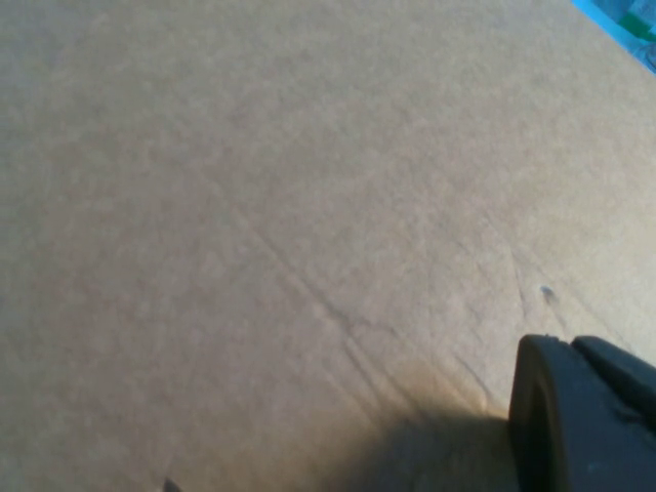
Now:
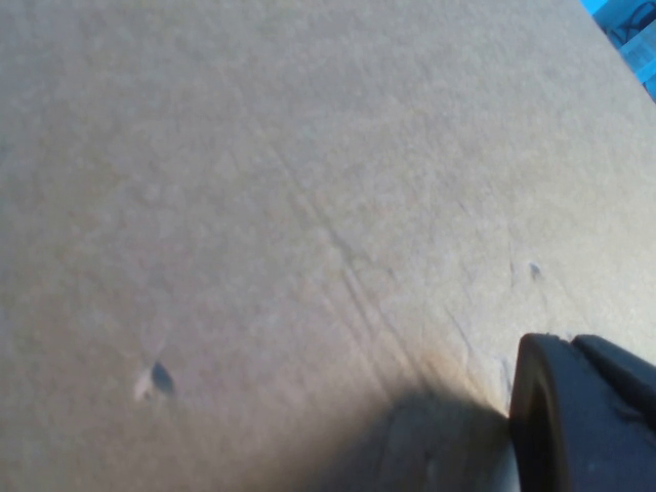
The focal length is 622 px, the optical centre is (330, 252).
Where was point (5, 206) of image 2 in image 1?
[6, 357]
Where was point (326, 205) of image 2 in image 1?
[318, 278]
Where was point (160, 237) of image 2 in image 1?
[156, 352]
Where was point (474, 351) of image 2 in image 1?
[491, 394]
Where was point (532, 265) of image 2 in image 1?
[544, 289]
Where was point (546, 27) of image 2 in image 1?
[528, 32]
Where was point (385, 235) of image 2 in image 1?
[383, 294]
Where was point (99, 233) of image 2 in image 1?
[97, 362]
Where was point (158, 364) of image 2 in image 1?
[168, 480]
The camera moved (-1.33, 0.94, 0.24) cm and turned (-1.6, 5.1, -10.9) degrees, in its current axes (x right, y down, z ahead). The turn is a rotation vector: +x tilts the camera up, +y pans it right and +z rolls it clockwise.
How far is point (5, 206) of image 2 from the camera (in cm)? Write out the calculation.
Match in image 1: (6, 357)
Lens distortion: small
Corrected for the turn = (6, 357) rotated by (1.6, -5.1, 10.9) degrees = (-80, 273)
Parallax in x = -80 − 5 = -85 px
Pixels from centre = -80 − 330 = -410 px
Depth = (focal length × move right − pixels from centre × move ahead) ÷ parallax = (622 × (-1.33) − (-410) × 0.24) ÷ (-85) = (-827.26 − (-98.4)) ÷ (-85) = -728.86 ÷ (-85) = 8.6 cm
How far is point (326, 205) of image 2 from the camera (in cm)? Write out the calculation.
Match in image 1: (318, 278)
Lens distortion: small
Corrected for the turn = (318, 278) rotated by (1.6, -5.1, 10.9) degrees = (260, 253)
Parallax in x = 260 − 326 = -66 px
Pixels from centre = 260 − 330 = -70 px
Depth = (focal length × move right − pixels from centre × move ahead) ÷ parallax = (622 × (-1.33) − (-70) × 0.24) ÷ (-66) = (-827.26 − (-16.8)) ÷ (-66) = -810.46 ÷ (-66) = 12.3 cm
